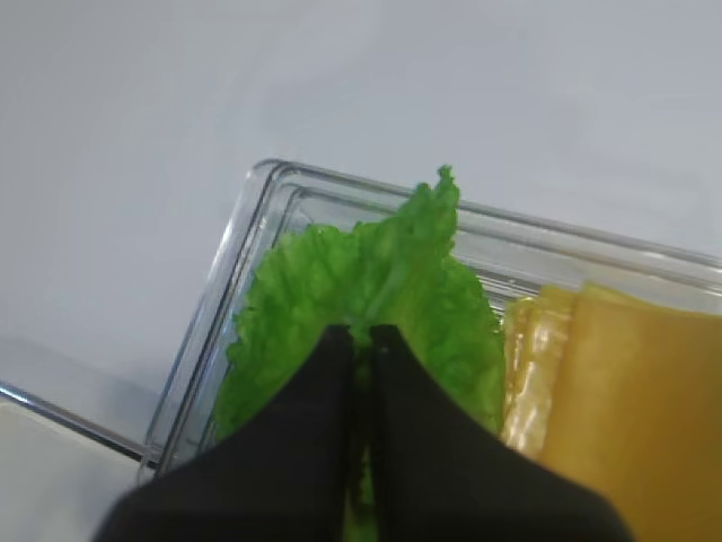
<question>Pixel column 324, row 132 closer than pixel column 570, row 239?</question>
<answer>no</answer>
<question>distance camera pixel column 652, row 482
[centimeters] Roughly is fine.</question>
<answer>18 centimeters</answer>
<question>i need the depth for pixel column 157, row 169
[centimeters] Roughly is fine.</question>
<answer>31 centimeters</answer>
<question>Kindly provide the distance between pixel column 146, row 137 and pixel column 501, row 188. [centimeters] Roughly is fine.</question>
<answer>20 centimeters</answer>
